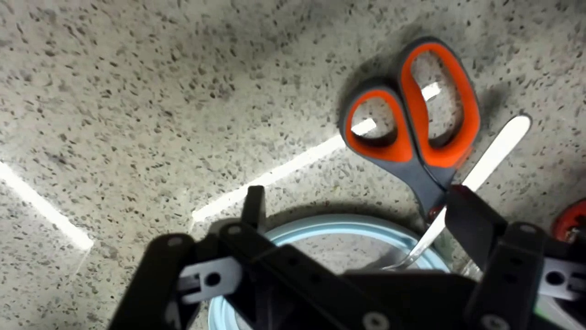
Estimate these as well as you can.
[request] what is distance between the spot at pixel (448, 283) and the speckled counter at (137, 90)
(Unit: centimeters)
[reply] About 17.5 centimeters.
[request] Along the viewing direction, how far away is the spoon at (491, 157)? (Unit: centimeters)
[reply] 21.1 centimeters or so.
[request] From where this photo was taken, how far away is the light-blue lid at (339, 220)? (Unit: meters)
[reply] Looks like 0.224 meters.
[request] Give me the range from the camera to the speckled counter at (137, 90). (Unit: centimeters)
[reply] 18.5 centimeters from the camera.
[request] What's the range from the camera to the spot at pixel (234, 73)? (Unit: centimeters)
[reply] About 18.2 centimeters.
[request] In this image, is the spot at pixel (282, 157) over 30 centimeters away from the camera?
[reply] Nope.
